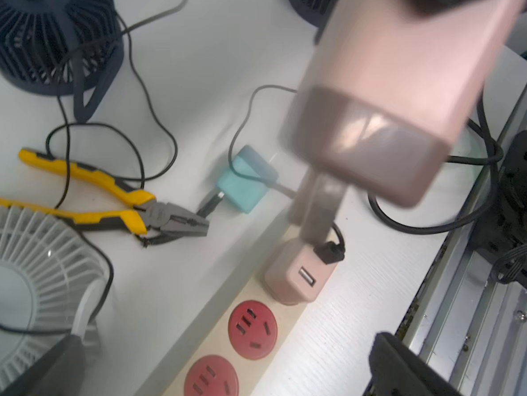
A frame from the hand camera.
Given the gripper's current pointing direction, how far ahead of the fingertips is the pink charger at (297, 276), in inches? 3.2 inches
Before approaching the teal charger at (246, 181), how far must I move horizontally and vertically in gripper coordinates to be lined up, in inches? 0.7 inches to the right, then 1.4 inches down
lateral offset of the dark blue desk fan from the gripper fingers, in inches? 6.3 inches to the left
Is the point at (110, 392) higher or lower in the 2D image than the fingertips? lower
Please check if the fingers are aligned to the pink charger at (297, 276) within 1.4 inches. nope
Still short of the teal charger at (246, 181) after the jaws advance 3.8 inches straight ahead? yep
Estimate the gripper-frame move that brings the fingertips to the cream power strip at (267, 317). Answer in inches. 1.2 inches to the right, then 4.0 inches down, then 3.6 inches forward
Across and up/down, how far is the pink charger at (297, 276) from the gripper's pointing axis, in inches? 1.8 inches to the right, then 2.0 inches down
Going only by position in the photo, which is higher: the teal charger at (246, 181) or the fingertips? the teal charger at (246, 181)
